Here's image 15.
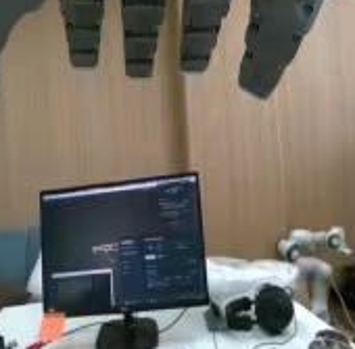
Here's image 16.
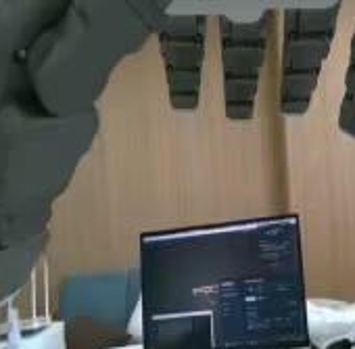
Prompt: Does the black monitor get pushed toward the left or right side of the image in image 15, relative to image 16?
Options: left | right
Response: left

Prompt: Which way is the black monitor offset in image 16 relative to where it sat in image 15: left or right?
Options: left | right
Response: right

